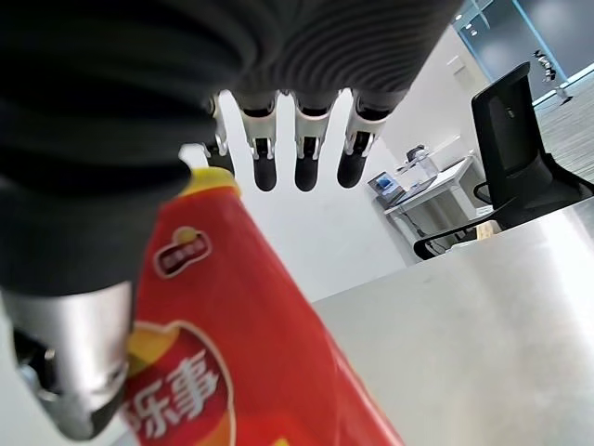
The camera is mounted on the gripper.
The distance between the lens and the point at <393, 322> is 15.6 in.
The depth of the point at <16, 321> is 2.3 in.
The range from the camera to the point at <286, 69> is 2.8 in.
